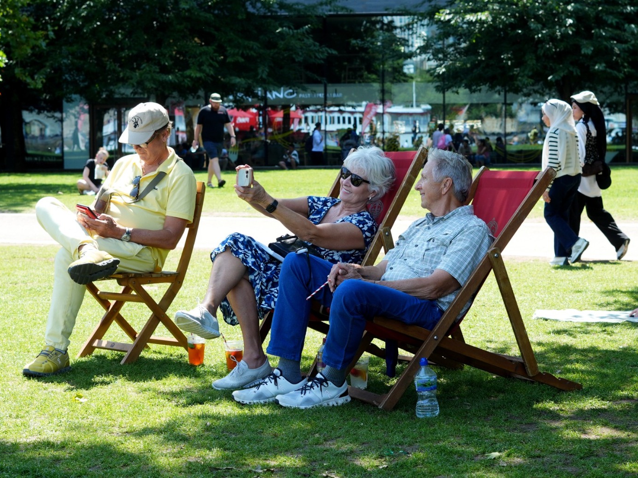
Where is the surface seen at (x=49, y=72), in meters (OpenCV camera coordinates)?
(-9.10, -5.62, 28.93)

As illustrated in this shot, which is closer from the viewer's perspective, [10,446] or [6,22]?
[10,446]

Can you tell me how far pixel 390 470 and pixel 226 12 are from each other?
29.0m

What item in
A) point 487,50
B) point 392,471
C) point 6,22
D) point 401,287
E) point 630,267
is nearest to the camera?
point 392,471

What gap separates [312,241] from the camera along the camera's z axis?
4695 millimetres

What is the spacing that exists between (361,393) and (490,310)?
2650 mm

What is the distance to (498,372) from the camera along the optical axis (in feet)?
14.7

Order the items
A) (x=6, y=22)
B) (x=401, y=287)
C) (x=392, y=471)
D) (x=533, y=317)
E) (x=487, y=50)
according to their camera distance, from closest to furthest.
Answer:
(x=392, y=471), (x=401, y=287), (x=533, y=317), (x=6, y=22), (x=487, y=50)

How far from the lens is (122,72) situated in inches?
1128

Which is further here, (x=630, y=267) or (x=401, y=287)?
(x=630, y=267)

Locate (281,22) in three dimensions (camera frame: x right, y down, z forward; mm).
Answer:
(-1386, -7946, 31576)

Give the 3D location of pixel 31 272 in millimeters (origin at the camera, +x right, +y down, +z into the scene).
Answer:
(-2835, 332, 8463)

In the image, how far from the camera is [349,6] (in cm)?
3315

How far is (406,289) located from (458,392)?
0.71 metres

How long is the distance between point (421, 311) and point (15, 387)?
7.25ft

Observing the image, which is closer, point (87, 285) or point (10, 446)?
point (10, 446)

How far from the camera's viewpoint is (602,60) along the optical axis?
29.0m

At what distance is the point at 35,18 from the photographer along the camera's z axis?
97.4ft

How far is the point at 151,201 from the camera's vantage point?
5.20 m

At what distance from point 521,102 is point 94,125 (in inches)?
645

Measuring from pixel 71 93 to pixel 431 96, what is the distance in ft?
43.7

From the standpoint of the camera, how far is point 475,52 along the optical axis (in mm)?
31220

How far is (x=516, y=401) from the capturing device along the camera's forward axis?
429 cm
